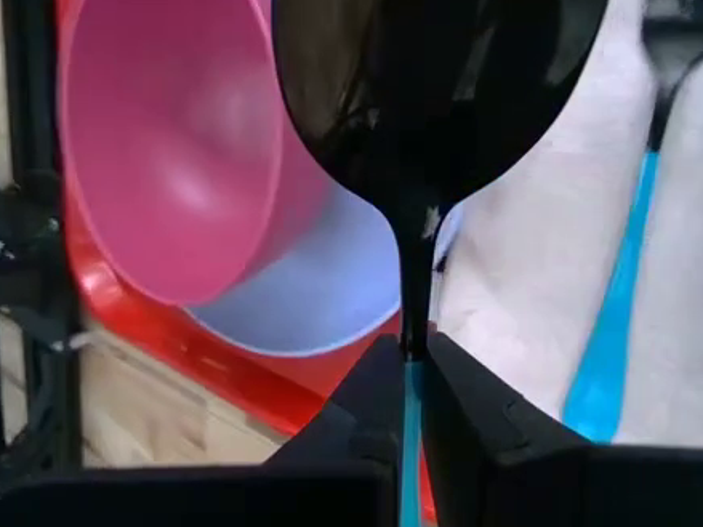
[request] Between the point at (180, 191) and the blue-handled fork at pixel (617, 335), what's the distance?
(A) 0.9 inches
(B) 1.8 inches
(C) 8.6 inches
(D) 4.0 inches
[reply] (C)
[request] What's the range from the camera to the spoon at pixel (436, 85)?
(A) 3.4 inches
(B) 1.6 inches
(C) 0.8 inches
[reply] (A)
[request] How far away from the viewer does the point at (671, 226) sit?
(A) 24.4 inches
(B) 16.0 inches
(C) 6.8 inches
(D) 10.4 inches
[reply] (C)
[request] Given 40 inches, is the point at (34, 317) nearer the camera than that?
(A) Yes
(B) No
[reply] (A)
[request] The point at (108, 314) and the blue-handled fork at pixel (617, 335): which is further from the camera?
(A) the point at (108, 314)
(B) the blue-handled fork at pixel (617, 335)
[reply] (A)
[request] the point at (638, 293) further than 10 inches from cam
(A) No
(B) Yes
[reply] (A)
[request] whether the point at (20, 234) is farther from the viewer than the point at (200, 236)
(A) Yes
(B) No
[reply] (A)
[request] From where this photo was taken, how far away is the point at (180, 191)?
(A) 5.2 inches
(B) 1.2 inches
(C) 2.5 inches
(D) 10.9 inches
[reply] (D)
